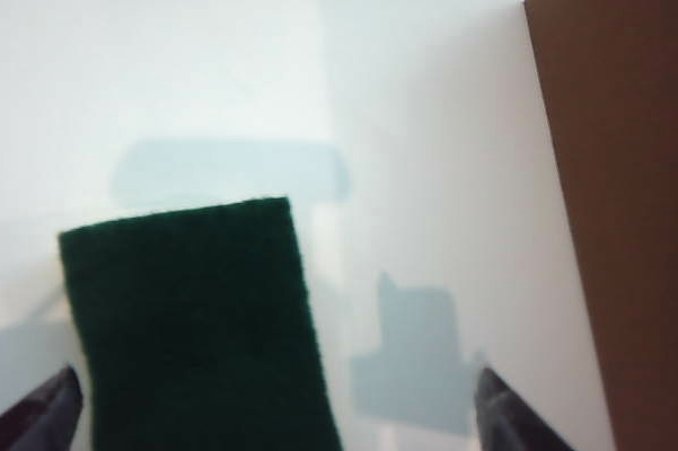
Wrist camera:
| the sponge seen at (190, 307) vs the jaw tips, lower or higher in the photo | Higher. |
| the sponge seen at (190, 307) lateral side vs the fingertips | Left. |
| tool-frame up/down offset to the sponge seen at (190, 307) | Down 0.025 m. |
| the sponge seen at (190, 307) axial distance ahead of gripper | 0.048 m. |
